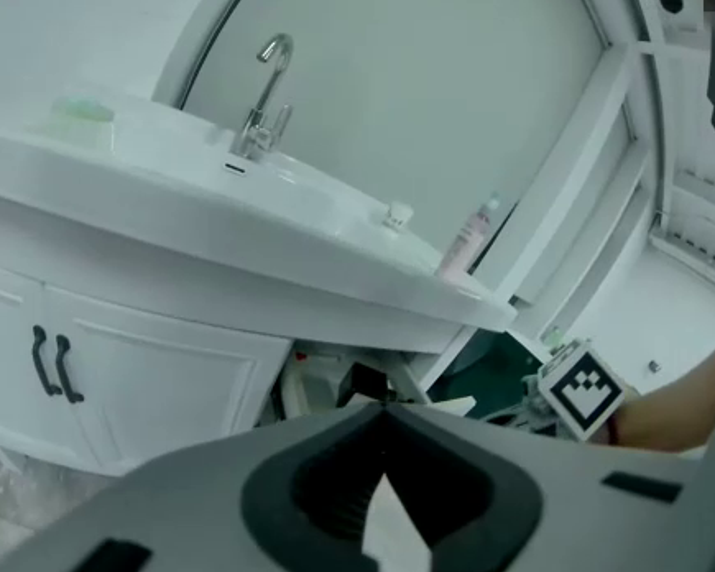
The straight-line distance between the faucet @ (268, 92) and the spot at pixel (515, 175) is 125.8 cm.
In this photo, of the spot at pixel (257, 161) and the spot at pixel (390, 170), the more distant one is the spot at pixel (390, 170).
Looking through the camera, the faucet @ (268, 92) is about 44.1 cm away.
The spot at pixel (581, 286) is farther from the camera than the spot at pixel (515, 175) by 100.9 cm.
